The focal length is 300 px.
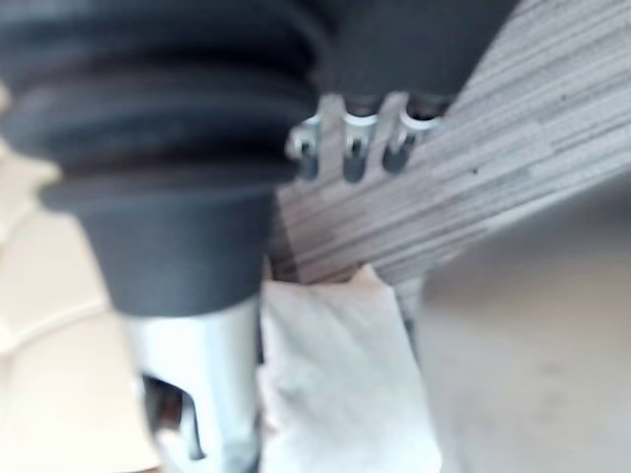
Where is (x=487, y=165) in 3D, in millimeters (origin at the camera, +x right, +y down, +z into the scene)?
(332, -153, 550)

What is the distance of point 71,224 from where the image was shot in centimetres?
43.2

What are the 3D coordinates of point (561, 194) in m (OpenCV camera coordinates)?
(0.422, -0.088, 0.493)

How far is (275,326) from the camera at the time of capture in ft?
1.16

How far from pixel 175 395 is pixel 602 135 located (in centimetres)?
69.3

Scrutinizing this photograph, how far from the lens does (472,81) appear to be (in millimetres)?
581

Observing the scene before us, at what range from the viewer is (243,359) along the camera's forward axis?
0.06 m

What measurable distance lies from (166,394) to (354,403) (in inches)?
14.16

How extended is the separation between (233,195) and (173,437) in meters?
0.05

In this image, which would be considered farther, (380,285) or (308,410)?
(380,285)

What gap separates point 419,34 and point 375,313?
0.46m

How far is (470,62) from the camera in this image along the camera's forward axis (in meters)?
0.08

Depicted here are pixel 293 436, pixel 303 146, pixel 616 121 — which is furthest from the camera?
pixel 616 121

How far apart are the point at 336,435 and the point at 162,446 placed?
1.080 ft

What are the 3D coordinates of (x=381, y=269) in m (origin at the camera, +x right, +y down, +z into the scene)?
(0.151, 0.044, 0.610)

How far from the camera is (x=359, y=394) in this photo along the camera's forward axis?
38.1cm

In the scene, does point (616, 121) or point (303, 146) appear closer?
point (303, 146)

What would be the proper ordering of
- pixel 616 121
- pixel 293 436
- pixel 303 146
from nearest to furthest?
pixel 303 146 → pixel 293 436 → pixel 616 121

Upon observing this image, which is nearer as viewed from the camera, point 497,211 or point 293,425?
point 293,425

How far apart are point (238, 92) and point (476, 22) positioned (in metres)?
0.06

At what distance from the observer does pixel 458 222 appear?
558 millimetres

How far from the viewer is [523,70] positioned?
544 millimetres

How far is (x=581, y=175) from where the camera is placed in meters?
0.48
